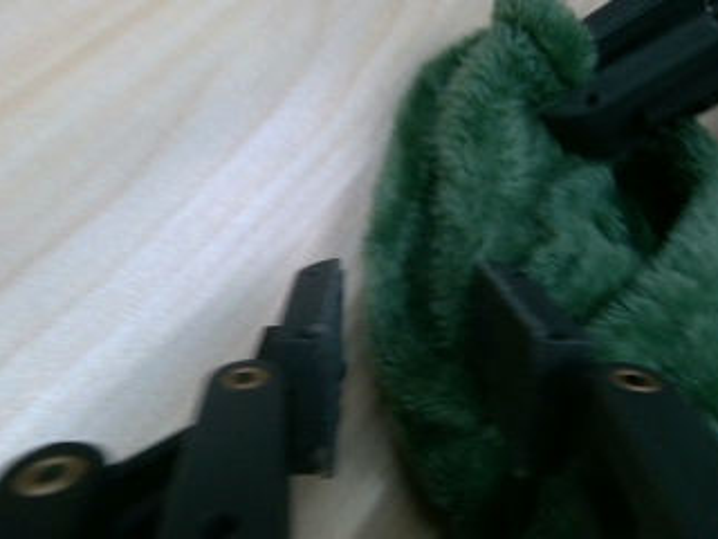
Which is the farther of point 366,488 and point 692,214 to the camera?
point 366,488

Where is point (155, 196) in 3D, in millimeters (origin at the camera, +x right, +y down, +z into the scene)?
(-54, -19, 130)

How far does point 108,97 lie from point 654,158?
0.14 metres

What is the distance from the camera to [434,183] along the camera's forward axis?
0.10 meters

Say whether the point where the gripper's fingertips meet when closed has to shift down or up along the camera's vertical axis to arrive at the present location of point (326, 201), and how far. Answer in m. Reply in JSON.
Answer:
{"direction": "up", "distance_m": 0.027}

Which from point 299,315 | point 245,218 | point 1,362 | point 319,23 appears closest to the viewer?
point 299,315

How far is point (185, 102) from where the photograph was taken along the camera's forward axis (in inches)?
5.56

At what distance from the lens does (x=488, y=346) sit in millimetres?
88

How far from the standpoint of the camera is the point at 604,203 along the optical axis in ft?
0.32

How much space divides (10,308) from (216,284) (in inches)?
1.83

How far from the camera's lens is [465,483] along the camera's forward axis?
90 millimetres

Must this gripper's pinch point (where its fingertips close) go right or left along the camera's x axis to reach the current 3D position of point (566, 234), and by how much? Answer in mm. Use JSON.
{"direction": "right", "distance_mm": 29}

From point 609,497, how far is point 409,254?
5.8 cm

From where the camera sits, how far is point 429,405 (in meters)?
0.09

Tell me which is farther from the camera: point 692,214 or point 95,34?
point 95,34

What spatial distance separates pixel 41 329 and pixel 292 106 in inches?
3.55

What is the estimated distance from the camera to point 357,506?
0.12 m

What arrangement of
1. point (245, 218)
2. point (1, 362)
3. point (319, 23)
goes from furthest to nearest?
point (319, 23) > point (245, 218) > point (1, 362)

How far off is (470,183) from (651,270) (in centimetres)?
3.7

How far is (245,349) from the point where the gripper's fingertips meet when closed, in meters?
0.04

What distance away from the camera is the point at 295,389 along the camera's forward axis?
76 millimetres

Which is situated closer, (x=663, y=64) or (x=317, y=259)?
(x=663, y=64)

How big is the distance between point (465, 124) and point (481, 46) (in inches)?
0.66

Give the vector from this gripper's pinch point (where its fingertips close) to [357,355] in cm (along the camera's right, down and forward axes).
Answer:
(-1.1, 1.5, 1.5)

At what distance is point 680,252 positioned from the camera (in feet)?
0.28

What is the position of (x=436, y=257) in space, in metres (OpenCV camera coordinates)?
(0.016, -0.002, 0.098)

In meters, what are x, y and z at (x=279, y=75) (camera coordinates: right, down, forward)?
(-0.025, -0.060, 0.151)
